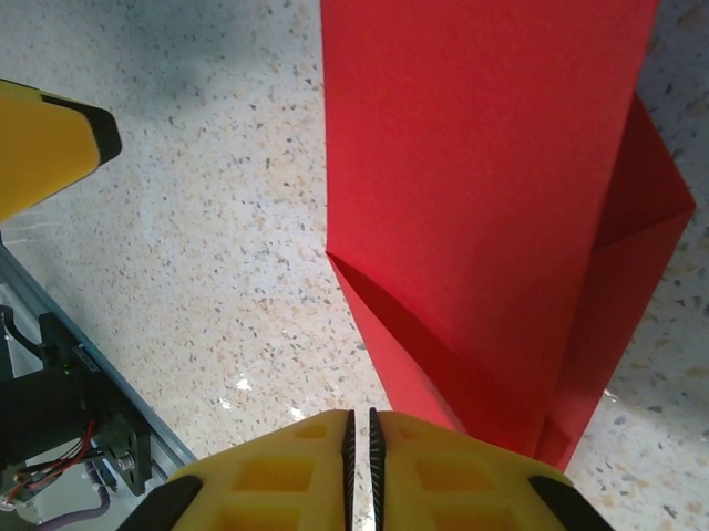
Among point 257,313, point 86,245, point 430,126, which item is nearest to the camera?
point 430,126

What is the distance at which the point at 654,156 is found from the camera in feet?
0.280

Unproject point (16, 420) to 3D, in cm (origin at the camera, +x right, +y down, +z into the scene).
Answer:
(-24.4, 10.8, 30.7)

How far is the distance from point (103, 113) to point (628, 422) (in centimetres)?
18.3

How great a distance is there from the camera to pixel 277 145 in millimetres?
160

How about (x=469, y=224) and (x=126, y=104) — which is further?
(x=126, y=104)

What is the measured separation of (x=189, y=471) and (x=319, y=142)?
0.110 meters

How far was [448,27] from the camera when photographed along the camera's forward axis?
0.326ft

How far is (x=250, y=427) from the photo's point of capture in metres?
0.213

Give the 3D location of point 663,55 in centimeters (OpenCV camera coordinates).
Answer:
(6.0, -4.2, 8.3)

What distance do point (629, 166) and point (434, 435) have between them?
66mm

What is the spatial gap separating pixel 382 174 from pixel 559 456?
0.289 feet

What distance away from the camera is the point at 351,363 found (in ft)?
0.516

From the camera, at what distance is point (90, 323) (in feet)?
1.128

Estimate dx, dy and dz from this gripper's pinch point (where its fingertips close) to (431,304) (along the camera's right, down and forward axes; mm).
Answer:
(20, -25, 28)

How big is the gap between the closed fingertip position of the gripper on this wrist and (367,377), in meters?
0.061

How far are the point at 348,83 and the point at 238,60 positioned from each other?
0.200 feet

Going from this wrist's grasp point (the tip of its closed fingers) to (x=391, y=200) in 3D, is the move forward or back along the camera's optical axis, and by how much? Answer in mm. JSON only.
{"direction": "forward", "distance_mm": 31}

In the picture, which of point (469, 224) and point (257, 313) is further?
point (257, 313)

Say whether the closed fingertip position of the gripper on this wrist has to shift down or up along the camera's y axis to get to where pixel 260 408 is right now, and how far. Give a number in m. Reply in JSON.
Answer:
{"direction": "down", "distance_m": 0.031}

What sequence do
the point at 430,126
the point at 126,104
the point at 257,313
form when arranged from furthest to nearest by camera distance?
the point at 126,104, the point at 257,313, the point at 430,126

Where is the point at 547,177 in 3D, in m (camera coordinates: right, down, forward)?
(0.040, -0.019, 0.090)

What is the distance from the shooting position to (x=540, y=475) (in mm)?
62

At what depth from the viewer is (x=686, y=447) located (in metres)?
0.094

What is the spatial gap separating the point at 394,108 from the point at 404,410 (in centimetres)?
9.1

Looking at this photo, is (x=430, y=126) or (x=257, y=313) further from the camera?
(x=257, y=313)

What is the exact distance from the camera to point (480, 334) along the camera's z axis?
111 millimetres
